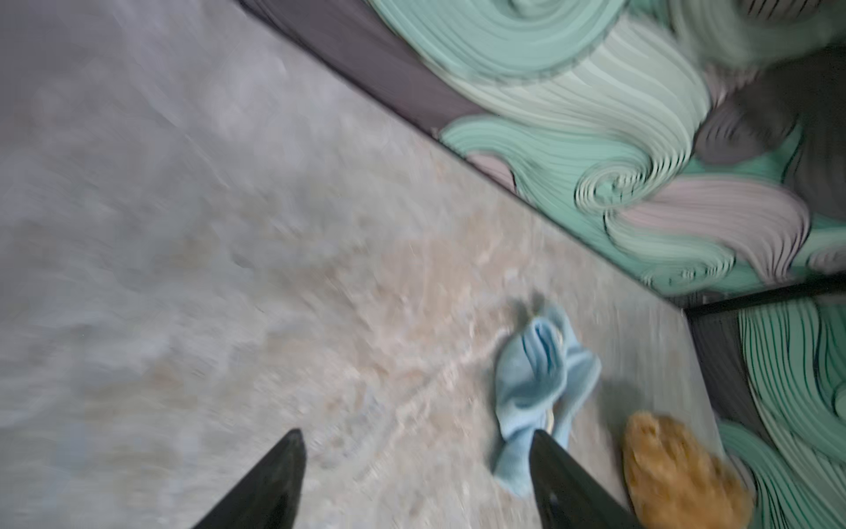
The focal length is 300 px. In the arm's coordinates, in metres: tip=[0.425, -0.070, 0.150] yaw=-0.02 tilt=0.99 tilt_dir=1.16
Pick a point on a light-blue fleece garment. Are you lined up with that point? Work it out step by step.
Light-blue fleece garment: pixel (547, 370)
Spot straight below the gripper: (306, 428)
Error right in the picture ≈ 0.239 m
Error up in the picture ≈ 0.049 m
Picture right, in the arm's axes = (cos(yaw), sin(yaw)) = (cos(-0.02), sin(-0.02)) = (1.000, -0.020)
Picture up, in the arm's axes = (-sin(yaw), cos(yaw)) = (0.020, 1.000)
Move = error right × picture right + error up × picture up = 0.239 × (1.000, -0.020) + 0.049 × (0.020, 1.000) = (0.240, 0.044) m
Goal = tip + move = (0.425, -0.070) + (0.240, 0.044) = (0.665, -0.026) m
Length of the move = √(0.240² + 0.044²) = 0.244 m
Lined up (within 0.02 m)? 0.244 ≥ 0.02, so no
